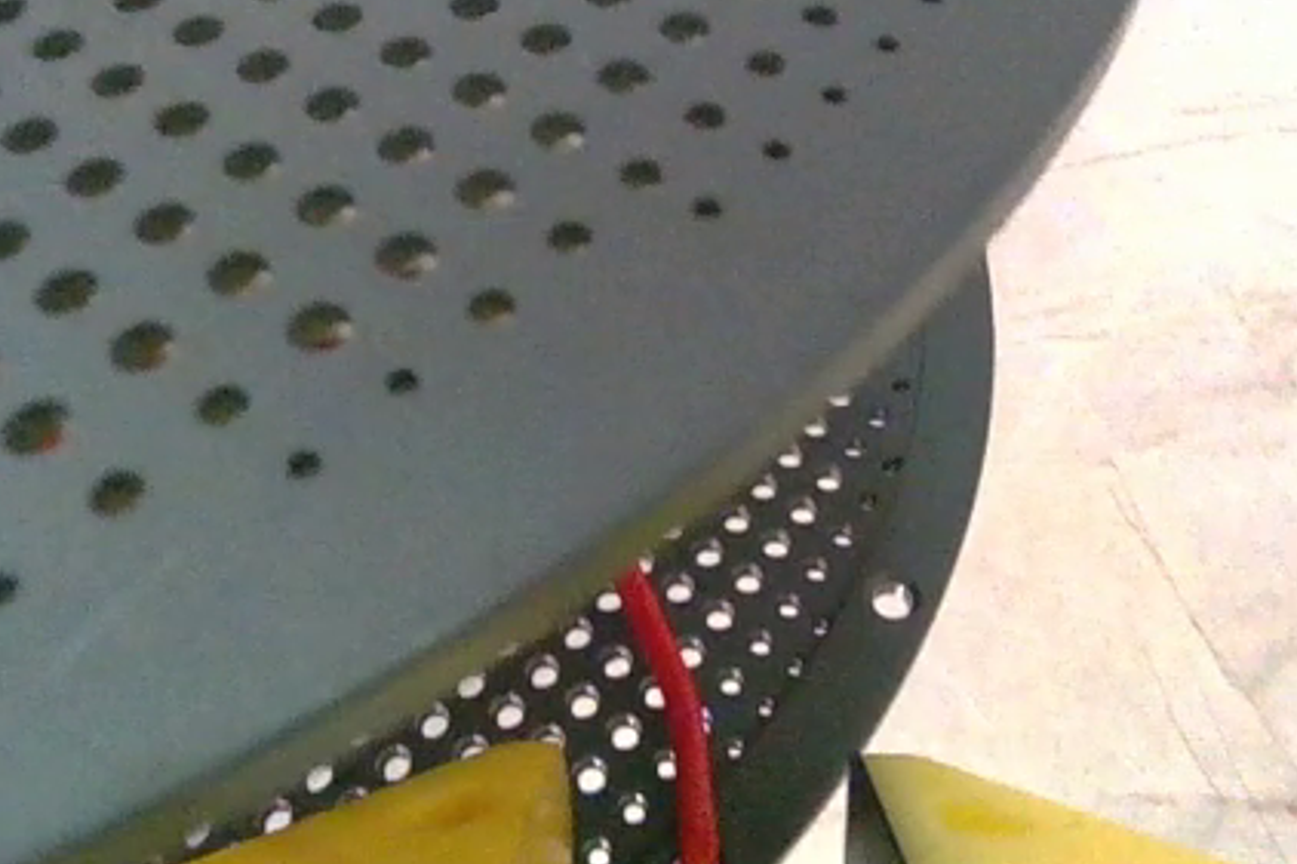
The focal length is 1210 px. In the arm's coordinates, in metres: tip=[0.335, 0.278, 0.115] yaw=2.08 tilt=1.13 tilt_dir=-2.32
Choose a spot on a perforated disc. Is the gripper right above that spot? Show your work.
Perforated disc: pixel (321, 173)
Going straight down, the gripper lands at: (741, 826)
Gap right in the image: about 0.015 m (measured in the arm's xy plane; from this camera angle, the point appears left of the landing spot)
Gap up in the image: about 0.017 m
Image right, in the arm's axes = (cos(yaw), sin(yaw)) = (cos(2.08), sin(2.08)) = (-0.487, 0.873)
Image up, in the arm's axes = (-sin(yaw), cos(yaw)) = (-0.873, -0.487)
Move = gap right * image right + gap up * image up = 0.015 * (-0.487, 0.873) + 0.017 * (-0.873, -0.487) = (-0.022, 0.005) m
Target = tip + move = (0.335, 0.278) + (-0.022, 0.005) = (0.313, 0.283) m
Distance to move = sqrt((-0.022)^2 + 0.005^2) = 0.023 m
Lined up (within 0.02 m)? 0.023 >= 0.02, so no
